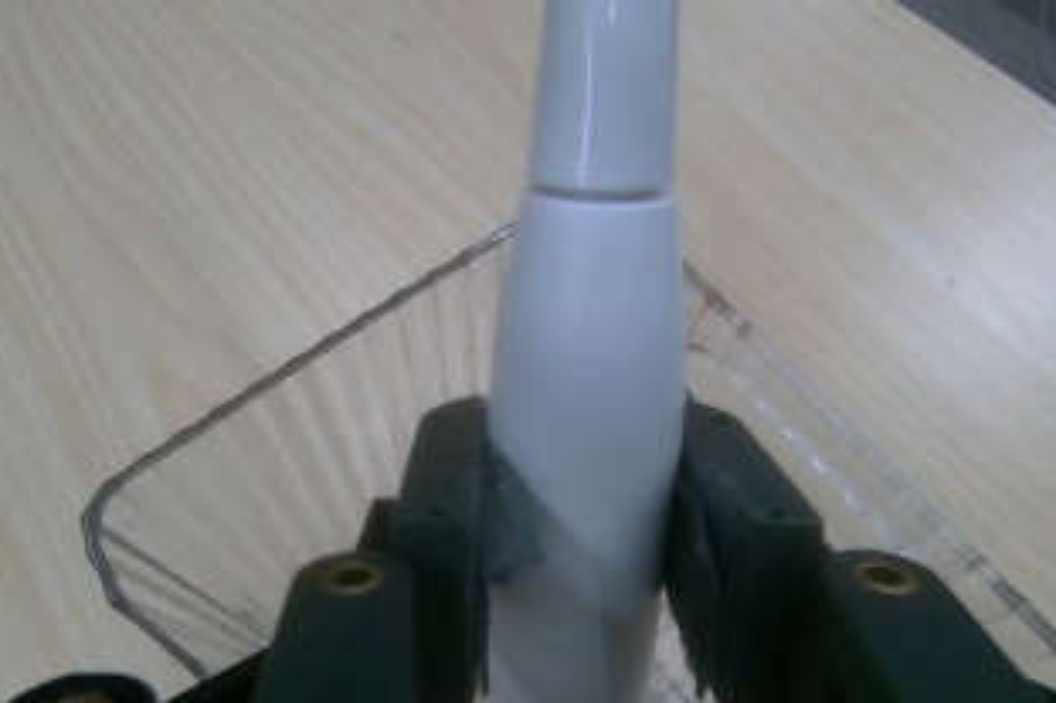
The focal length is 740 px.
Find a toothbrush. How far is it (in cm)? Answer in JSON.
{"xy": [589, 368], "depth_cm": 8.3}
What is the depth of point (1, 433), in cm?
21.8
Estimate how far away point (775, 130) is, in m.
0.29
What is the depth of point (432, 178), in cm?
27.3
